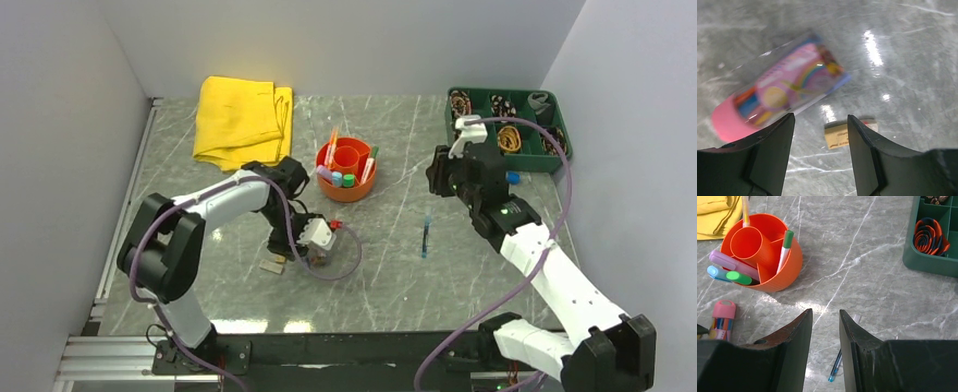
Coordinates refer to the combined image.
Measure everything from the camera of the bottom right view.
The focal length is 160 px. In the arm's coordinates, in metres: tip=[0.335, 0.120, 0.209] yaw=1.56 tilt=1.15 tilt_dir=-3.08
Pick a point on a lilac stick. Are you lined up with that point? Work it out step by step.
Lilac stick: at (725, 260)
Going straight down, the gripper lands at: (844, 326)
Error right in the image ≈ -0.206 m
Error up in the image ≈ 0.114 m
Image right, in the arm's axes = (cos(yaw), sin(yaw)) = (cos(1.56), sin(1.56)) = (0.011, 1.000)
Image up, in the arm's axes = (-sin(yaw), cos(yaw)) = (-1.000, 0.011)
Move = error right × image right + error up × image up = -0.206 × (0.011, 1.000) + 0.114 × (-1.000, 0.011) = (-0.116, -0.205) m
Target = tip + move = (0.335, 0.120) + (-0.116, -0.205) = (0.219, -0.085) m
Length of the move = √((-0.116)² + (-0.205)²) = 0.236 m
Lined up (within 0.02 m)? 0.236 ≥ 0.02, so no
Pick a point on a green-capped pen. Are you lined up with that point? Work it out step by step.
Green-capped pen: at (784, 249)
Going straight down, the gripper lands at: (844, 326)
Error right in the image ≈ -0.093 m
Error up in the image ≈ 0.130 m
Image right, in the arm's axes = (cos(yaw), sin(yaw)) = (cos(1.56), sin(1.56)) = (0.011, 1.000)
Image up, in the arm's axes = (-sin(yaw), cos(yaw)) = (-1.000, 0.011)
Move = error right × image right + error up × image up = -0.093 × (0.011, 1.000) + 0.130 × (-1.000, 0.011) = (-0.131, -0.092) m
Target = tip + move = (0.335, 0.120) + (-0.131, -0.092) = (0.204, 0.028) m
Length of the move = √((-0.131)² + (-0.092)²) = 0.160 m
Lined up (within 0.02 m)? 0.160 ≥ 0.02, so no
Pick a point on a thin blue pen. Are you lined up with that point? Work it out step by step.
Thin blue pen: at (835, 364)
Going straight down, the gripper lands at: (844, 326)
Error right in the image ≈ -0.017 m
Error up in the image ≈ -0.074 m
Image right, in the arm's axes = (cos(yaw), sin(yaw)) = (cos(1.56), sin(1.56)) = (0.011, 1.000)
Image up, in the arm's axes = (-sin(yaw), cos(yaw)) = (-1.000, 0.011)
Move = error right × image right + error up × image up = -0.017 × (0.011, 1.000) + (-0.074) × (-1.000, 0.011) = (0.074, -0.018) m
Target = tip + move = (0.335, 0.120) + (0.074, -0.018) = (0.409, 0.102) m
Length of the move = √(0.074² + (-0.018)²) = 0.076 m
Lined up (within 0.02 m)? 0.076 ≥ 0.02, so no
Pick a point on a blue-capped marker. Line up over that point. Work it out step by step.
Blue-capped marker: at (715, 272)
Going straight down, the gripper lands at: (844, 326)
Error right in the image ≈ -0.185 m
Error up in the image ≈ 0.074 m
Image right, in the arm's axes = (cos(yaw), sin(yaw)) = (cos(1.56), sin(1.56)) = (0.011, 1.000)
Image up, in the arm's axes = (-sin(yaw), cos(yaw)) = (-1.000, 0.011)
Move = error right × image right + error up × image up = -0.185 × (0.011, 1.000) + 0.074 × (-1.000, 0.011) = (-0.076, -0.184) m
Target = tip + move = (0.335, 0.120) + (-0.076, -0.184) = (0.259, -0.064) m
Length of the move = √((-0.076)² + (-0.184)²) = 0.199 m
Already lined up (within 0.02 m)? 0.199 ≥ 0.02, so no
